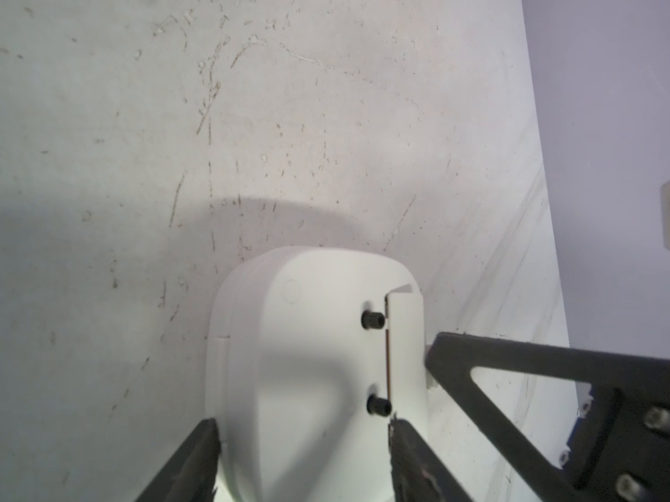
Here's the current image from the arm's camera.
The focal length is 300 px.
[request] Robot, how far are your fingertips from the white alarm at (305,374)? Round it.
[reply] 2 cm
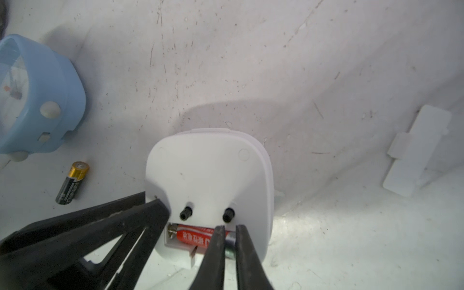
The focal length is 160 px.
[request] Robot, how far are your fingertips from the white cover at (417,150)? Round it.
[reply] 14 cm
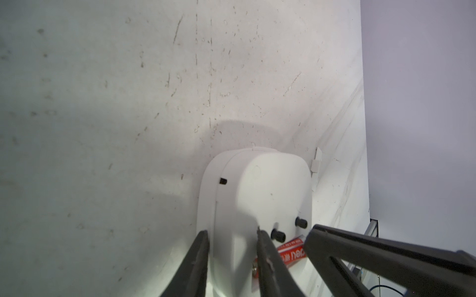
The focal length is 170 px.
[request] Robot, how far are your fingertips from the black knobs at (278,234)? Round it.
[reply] 3 cm
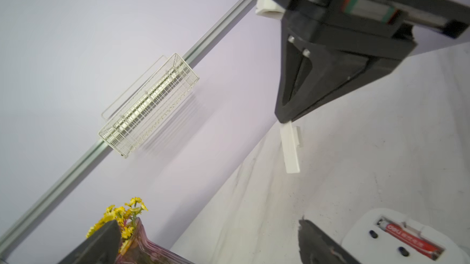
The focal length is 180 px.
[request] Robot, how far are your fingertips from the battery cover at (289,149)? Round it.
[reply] 10 cm
